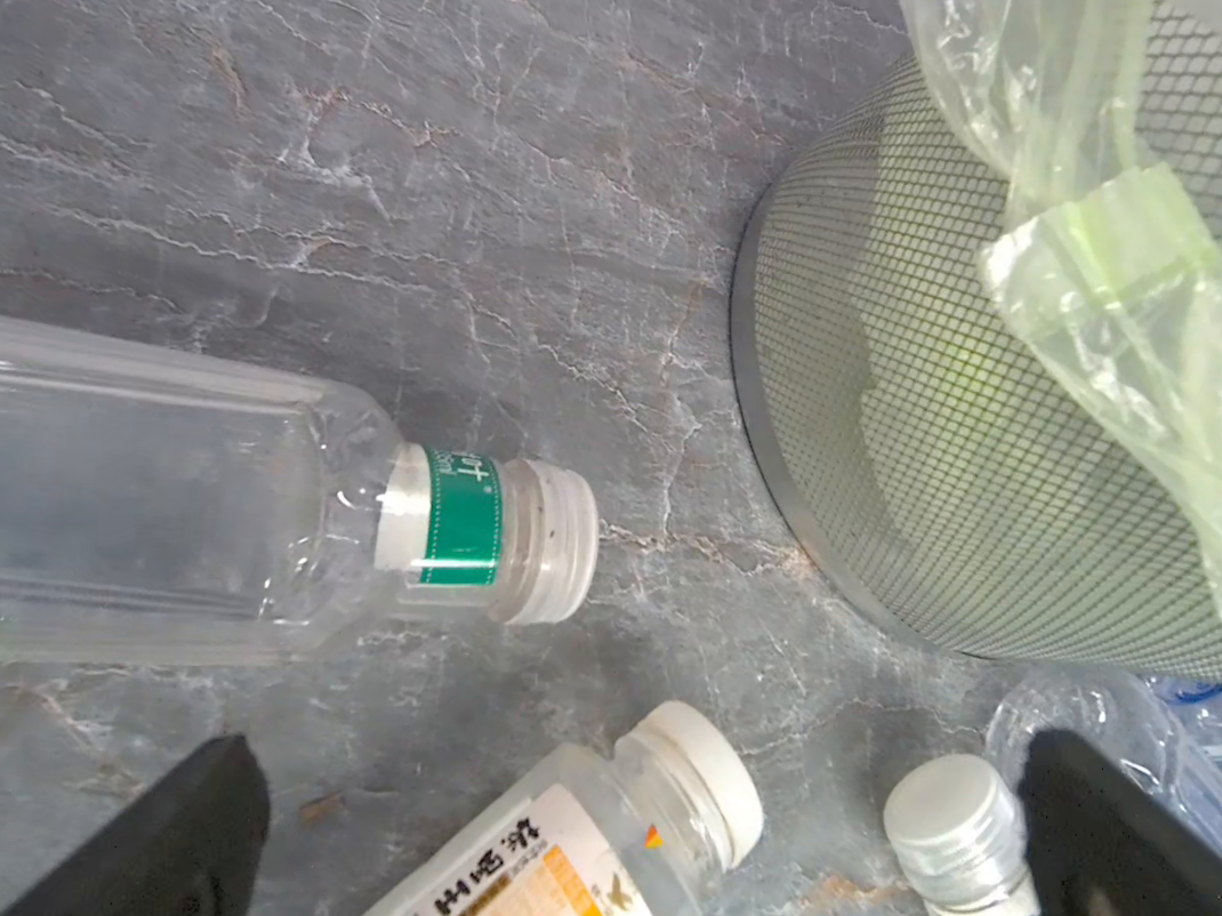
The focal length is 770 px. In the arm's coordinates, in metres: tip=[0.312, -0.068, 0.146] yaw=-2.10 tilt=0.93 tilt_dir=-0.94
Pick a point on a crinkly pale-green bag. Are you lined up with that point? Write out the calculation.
Crinkly pale-green bag: pixel (1084, 78)
Going straight down, the gripper lands at: (382, 721)
Gap right in the picture ≈ 0.086 m
Gap up in the picture ≈ 0.111 m
Picture right, in the arm's axes = (cos(yaw), sin(yaw)) = (cos(-2.10), sin(-2.10)) = (-0.505, -0.863)
Picture up, in the arm's axes = (-sin(yaw), cos(yaw)) = (0.863, -0.505)
Move = gap right * picture right + gap up * picture up = 0.086 * (-0.505, -0.863) + 0.111 * (0.863, -0.505) = (0.052, -0.130) m
New position = tip + move = (0.312, -0.068) + (0.052, -0.130) = (0.364, -0.198) m
Distance to move = sqrt(0.052^2 + (-0.130)^2) = 0.140 m
Lined up (within 0.02 m)? 0.140 >= 0.02, so no
